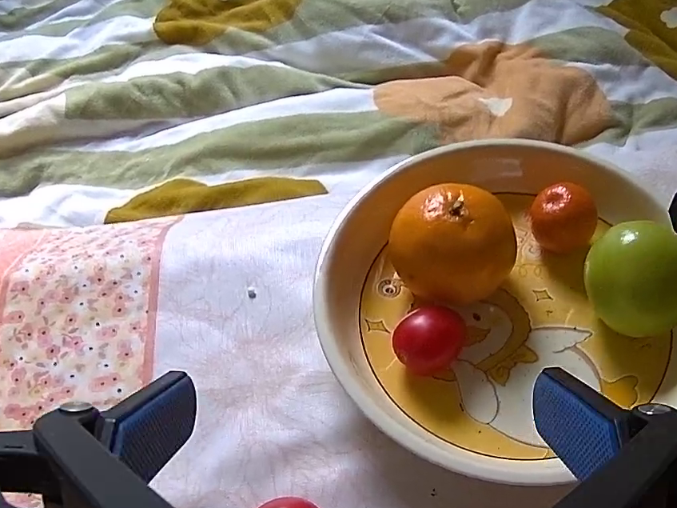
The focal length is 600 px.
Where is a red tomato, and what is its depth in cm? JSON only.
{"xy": [428, 339], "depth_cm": 26.5}
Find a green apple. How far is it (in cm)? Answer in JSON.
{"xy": [637, 267], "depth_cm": 25.2}
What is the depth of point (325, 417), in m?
0.275
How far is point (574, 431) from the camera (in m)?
0.117
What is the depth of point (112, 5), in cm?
92.9
